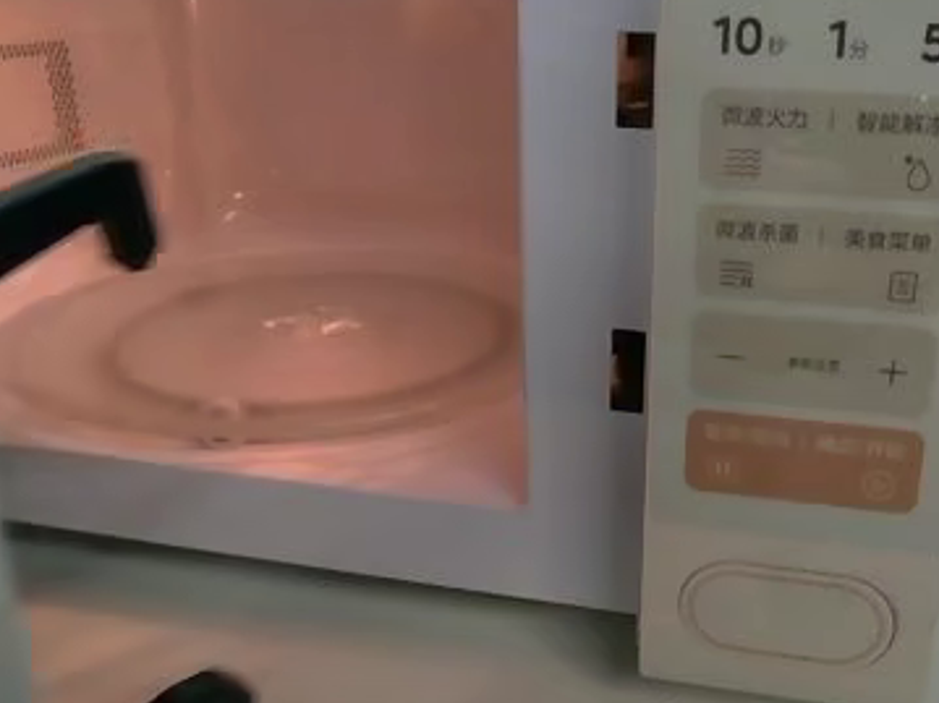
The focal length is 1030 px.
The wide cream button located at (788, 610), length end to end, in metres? It comes to about 0.058 m.
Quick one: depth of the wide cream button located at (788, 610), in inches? It's about 10.9 in away.
